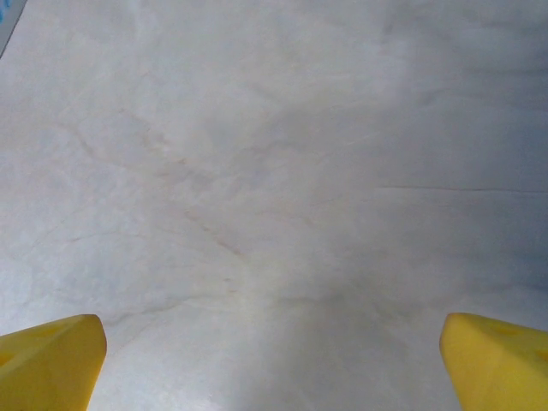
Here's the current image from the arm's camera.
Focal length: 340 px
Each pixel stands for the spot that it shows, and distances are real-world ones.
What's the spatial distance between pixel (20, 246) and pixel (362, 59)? I'd say 22.2cm.
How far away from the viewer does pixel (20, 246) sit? I'd say 19.7cm.
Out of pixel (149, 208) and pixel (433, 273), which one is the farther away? Pixel (149, 208) is more distant.
